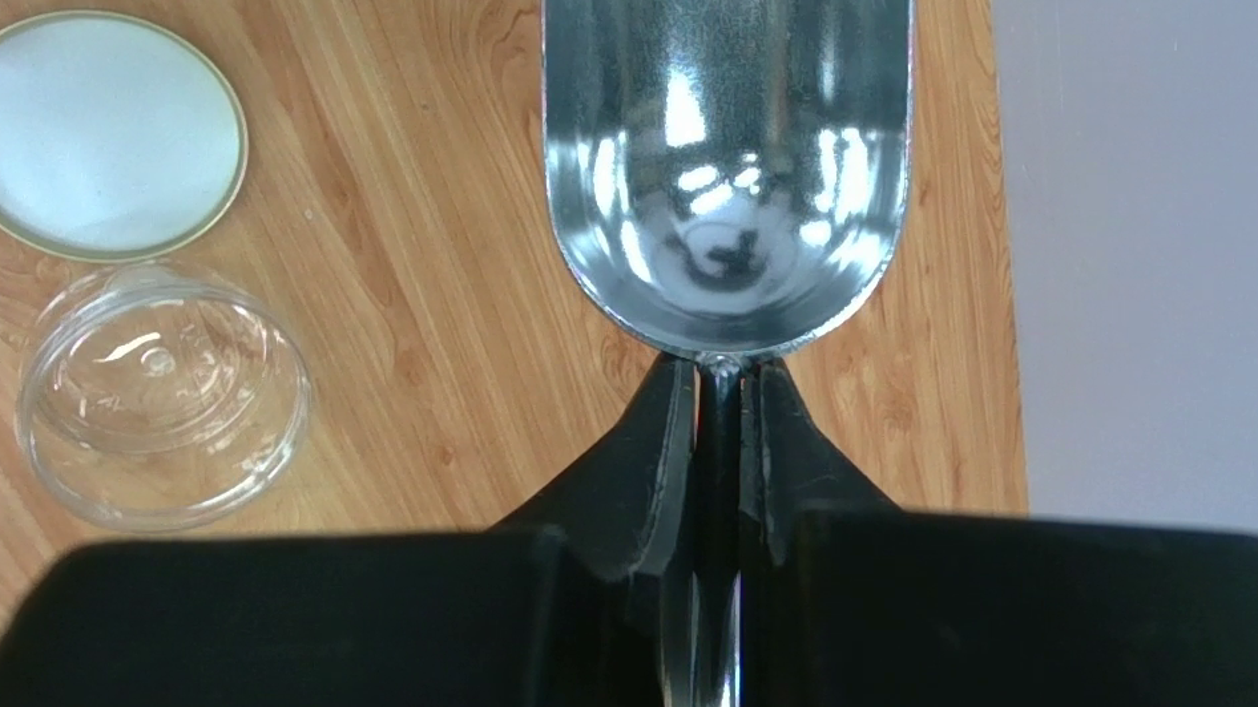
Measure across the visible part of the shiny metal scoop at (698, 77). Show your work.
Real span ≈ 5.1 cm
Edges: (544, 77), (910, 77)
Span in the image = 910 - 544 = 366 px
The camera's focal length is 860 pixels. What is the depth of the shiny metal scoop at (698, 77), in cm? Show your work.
Distance = focal length × real span / span in the image = 860 × 5.1 / 366 = 12.0 cm
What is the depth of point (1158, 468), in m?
0.644
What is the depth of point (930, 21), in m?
0.549
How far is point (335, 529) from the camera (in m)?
0.381
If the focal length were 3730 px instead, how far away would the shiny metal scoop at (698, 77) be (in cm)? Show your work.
Distance = focal length × real span / span in the image = 3730 × 5.1 / 366 = 52.0 cm
